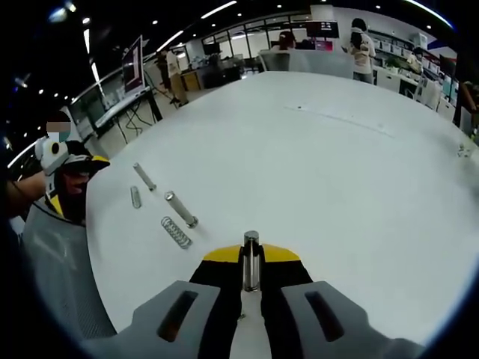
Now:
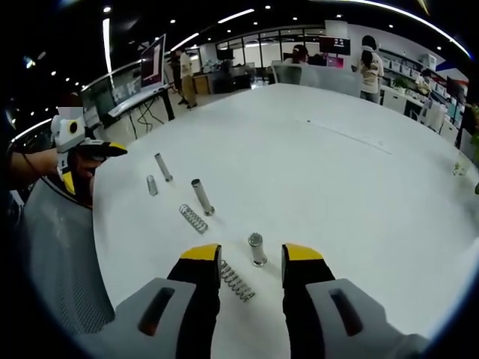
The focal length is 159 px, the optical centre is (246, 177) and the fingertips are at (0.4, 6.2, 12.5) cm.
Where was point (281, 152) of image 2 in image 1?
[272, 145]
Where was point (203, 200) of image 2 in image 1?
[183, 212]
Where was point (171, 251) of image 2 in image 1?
[157, 269]
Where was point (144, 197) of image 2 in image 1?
[129, 210]
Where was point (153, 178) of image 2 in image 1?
[137, 189]
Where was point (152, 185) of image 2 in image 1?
[135, 197]
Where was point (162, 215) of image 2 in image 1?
[146, 229]
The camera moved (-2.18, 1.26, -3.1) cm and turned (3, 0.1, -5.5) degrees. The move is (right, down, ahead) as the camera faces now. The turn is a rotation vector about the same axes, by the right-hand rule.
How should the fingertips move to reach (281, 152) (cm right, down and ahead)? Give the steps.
Match in image 1: (272, 145)
Lens distortion: small
Without the rotation = (272, 145) rotated by (-3, -0.1, 5.5) degrees = (274, 156)
Shift in x = 274 - 281 = -7 px, too small to triangulate
Depth by eye: about 30.6 cm
Right of the camera: about 7.0 cm
Down from the camera: about -4.9 cm
Offset = (right, down, depth) - fingertips = (7.0, -4.9, 30.6) - (0.4, 6.2, 12.5) = (6.6, -11.1, 18.1) cm
Would the fingertips close on that exact spot? no
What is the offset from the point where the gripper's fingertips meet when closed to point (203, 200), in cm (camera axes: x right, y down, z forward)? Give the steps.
Match in image 1: (183, 212)
Lens distortion: too large to triangulate
Depth by eye: about 19.6 cm
Right of the camera = (x - centre x) * depth / focal length = (203 - 246) * 19.6 / 159 = -5.3 cm
Down from the camera = (y - centre y) * depth / focal length = (200 - 177) * 19.6 / 159 = 2.8 cm
Offset = (right, down, depth) - fingertips = (-5.3, 2.8, 19.6) - (0.4, 6.2, 12.5) = (-5.7, -3.4, 7.1) cm
Would the fingertips close on that exact spot? no
